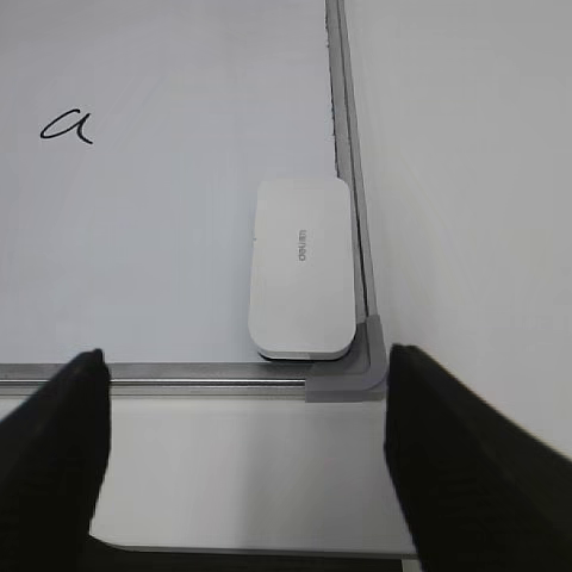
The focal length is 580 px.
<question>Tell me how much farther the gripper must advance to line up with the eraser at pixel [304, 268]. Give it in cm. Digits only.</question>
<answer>21.2</answer>
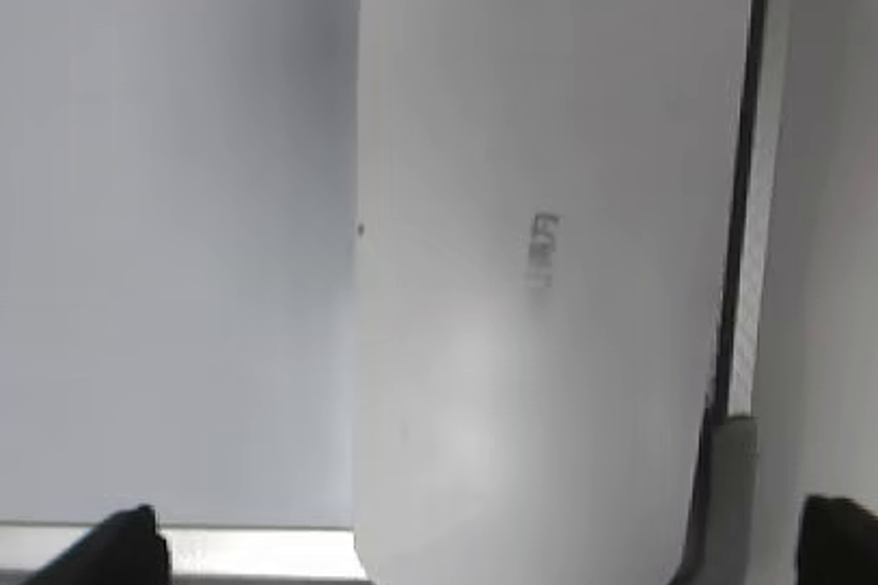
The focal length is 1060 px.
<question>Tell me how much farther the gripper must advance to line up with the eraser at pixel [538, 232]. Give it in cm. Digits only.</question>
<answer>7.2</answer>
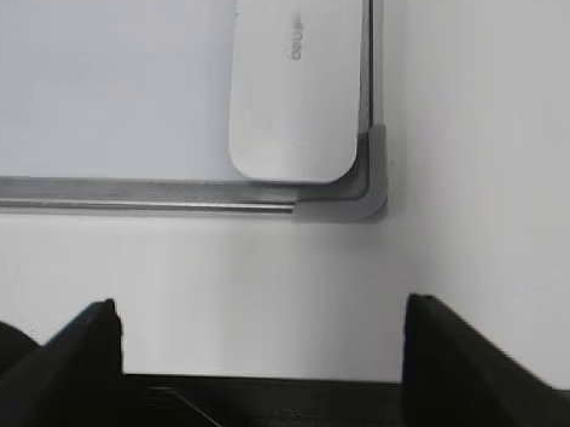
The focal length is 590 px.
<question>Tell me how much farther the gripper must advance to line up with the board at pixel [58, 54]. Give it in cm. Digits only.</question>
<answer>23.3</answer>
